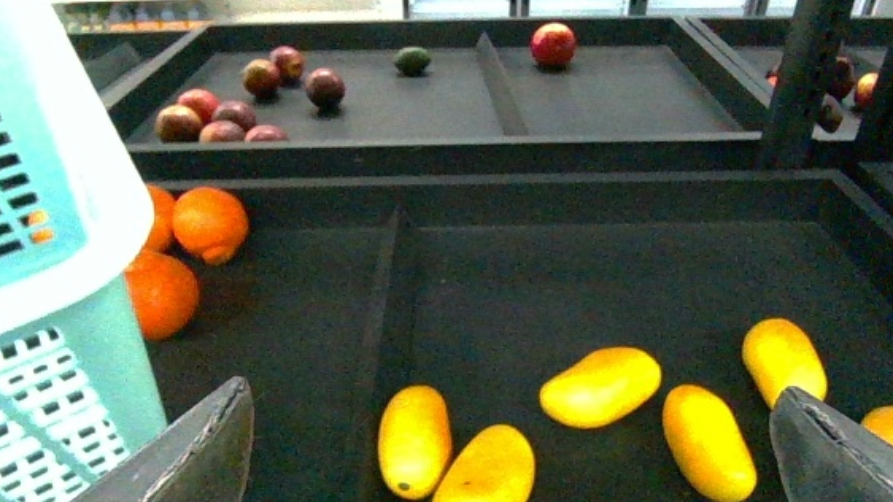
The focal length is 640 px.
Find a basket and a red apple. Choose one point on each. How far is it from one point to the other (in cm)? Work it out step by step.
Basket: pixel (32, 194), depth ≈ 42.2 cm
Red apple: pixel (552, 45), depth ≈ 142.0 cm
Offset in the image plane ≈ 66.5 cm
Depth offset = 142.0 - 42.2 = 99.8 cm
Distance = √(offset in the image plane² + depth offset²) = √(66.5² + 99.8²) = 119.9 cm
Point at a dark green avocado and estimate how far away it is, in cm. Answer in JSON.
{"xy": [412, 61], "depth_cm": 142.8}
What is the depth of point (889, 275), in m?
0.73
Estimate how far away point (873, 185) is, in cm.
83.7
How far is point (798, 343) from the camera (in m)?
0.60
